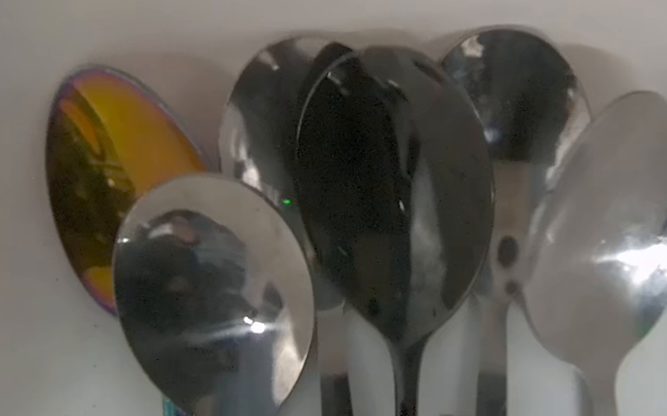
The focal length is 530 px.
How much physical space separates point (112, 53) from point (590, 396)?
4.97 inches

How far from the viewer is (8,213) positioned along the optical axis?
12.9 centimetres

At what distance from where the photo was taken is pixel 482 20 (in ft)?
0.38

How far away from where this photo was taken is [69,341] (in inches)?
5.01

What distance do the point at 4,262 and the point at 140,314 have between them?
0.04m

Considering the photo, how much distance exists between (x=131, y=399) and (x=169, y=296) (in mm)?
34

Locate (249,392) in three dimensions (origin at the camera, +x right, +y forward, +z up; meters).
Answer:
(-0.014, 0.105, -0.031)

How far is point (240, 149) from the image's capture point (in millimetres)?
106

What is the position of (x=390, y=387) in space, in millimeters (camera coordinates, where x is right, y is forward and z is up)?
(13, 116, -34)

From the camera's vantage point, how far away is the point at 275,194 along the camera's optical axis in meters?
0.10

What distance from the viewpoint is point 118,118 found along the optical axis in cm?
10.3

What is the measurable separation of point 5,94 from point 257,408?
8.6 cm

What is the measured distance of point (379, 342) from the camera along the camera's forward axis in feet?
0.38

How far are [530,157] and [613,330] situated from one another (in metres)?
0.04

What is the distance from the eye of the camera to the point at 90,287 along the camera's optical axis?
11.2 cm

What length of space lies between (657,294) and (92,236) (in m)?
0.11

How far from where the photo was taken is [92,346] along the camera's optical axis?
126mm

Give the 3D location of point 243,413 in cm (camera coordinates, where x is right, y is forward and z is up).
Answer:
(-1.5, 10.6, -3.5)
